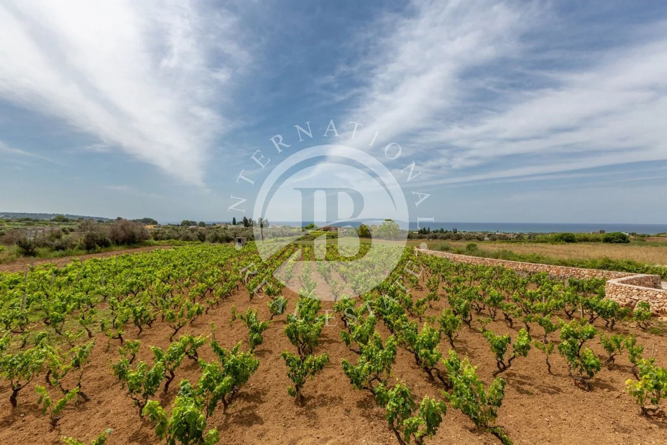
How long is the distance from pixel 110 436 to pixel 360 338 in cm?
518

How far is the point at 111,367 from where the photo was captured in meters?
5.58

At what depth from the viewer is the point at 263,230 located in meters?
62.2

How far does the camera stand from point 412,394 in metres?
6.18

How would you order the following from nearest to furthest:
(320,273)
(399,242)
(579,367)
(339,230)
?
(579,367) < (320,273) < (399,242) < (339,230)

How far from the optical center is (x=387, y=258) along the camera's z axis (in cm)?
2358

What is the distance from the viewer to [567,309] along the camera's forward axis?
493 inches

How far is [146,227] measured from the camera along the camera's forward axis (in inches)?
1774

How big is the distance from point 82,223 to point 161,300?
41.3 m

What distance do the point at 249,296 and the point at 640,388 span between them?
13419mm

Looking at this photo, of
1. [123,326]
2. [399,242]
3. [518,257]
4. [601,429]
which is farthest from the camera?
[399,242]

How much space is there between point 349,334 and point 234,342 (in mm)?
3595

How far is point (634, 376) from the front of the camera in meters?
6.64

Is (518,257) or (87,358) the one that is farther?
(518,257)

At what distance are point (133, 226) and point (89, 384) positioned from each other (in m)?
41.0

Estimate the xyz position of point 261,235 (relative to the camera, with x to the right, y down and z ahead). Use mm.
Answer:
(-14657, 2566, 56875)

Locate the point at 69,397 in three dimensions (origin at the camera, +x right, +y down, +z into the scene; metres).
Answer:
(-4.76, 3.15, 5.07)

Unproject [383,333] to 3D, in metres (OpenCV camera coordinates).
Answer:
(1.70, 3.76, 9.52)

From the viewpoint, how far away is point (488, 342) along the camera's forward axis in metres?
8.80

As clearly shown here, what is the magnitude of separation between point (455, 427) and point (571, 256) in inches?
1043

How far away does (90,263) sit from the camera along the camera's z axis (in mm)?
19578

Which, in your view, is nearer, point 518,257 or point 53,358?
point 53,358

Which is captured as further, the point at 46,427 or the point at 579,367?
the point at 579,367
